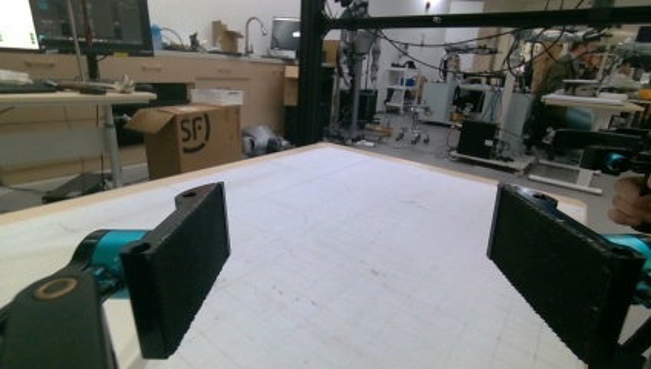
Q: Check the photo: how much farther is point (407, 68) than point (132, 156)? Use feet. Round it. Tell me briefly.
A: 9 feet, approximately.
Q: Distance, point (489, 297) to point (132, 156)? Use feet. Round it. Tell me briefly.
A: ~9 feet
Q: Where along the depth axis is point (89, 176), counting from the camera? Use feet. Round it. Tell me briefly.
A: Depth: 7 feet.
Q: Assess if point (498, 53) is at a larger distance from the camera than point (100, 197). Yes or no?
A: Yes.
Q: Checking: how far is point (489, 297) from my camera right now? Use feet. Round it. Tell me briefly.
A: 1 foot.
